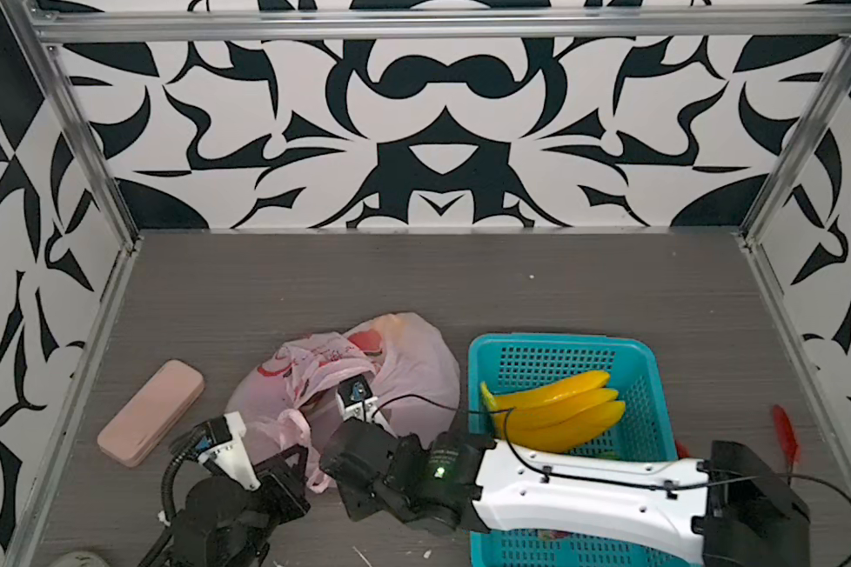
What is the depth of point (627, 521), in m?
0.490
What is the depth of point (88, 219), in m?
1.154
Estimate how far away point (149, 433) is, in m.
0.943
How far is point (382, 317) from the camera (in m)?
1.031
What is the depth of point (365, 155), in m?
1.155
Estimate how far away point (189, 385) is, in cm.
100.0
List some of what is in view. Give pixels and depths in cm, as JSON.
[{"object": "tape roll left side", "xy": [60, 565], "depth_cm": 81.4}, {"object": "pink case", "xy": [134, 431], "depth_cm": 94.4}]
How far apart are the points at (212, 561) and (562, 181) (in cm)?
88.7
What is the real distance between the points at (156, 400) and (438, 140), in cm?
61.1
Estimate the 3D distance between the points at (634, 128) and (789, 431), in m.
0.543
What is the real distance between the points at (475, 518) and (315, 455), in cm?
16.4
